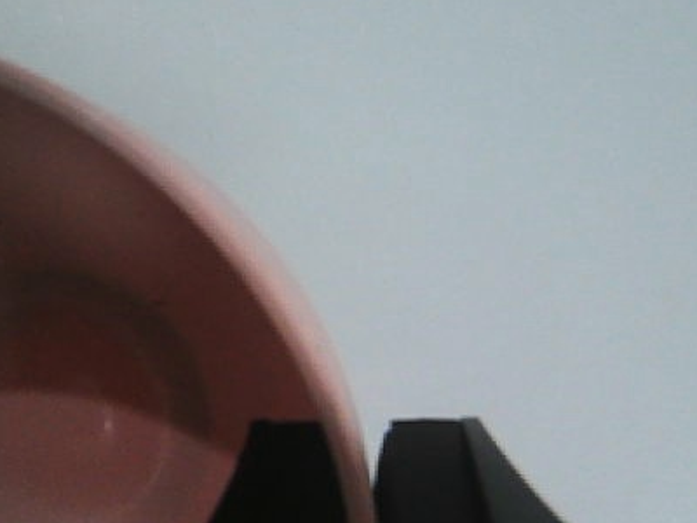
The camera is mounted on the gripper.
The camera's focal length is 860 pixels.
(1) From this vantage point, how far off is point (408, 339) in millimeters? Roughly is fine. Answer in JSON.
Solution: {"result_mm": 328}
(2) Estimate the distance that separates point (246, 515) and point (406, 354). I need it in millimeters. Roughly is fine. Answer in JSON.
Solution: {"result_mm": 240}
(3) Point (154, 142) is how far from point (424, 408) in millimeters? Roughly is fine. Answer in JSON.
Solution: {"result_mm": 141}
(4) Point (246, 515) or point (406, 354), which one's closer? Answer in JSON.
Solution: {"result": "point (246, 515)"}
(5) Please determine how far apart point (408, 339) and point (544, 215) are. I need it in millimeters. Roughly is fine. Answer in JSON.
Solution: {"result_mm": 79}
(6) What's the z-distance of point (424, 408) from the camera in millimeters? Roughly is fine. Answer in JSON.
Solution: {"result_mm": 326}
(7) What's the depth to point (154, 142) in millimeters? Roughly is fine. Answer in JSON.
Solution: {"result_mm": 309}
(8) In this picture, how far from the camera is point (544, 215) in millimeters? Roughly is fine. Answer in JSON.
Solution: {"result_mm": 352}
